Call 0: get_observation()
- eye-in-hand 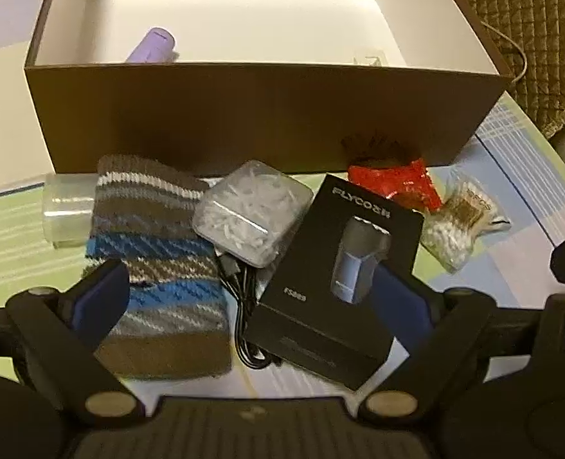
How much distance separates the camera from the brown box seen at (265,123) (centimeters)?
~32.0cm

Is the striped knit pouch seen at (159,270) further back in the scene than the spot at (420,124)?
No

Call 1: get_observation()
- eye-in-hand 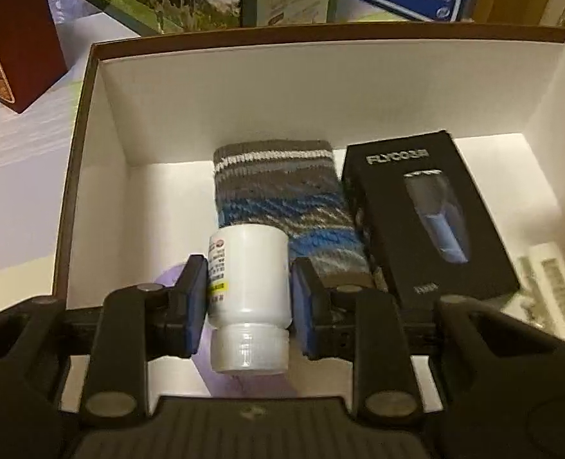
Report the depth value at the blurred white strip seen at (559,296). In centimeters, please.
~27.9cm

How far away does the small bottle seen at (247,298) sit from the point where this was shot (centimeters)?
~13.6cm

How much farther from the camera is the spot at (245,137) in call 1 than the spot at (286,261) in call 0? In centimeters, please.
5.5cm

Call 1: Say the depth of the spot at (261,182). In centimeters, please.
~31.8cm

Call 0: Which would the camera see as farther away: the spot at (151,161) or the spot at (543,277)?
The spot at (543,277)

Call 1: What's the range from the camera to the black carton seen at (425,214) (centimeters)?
~28.5cm

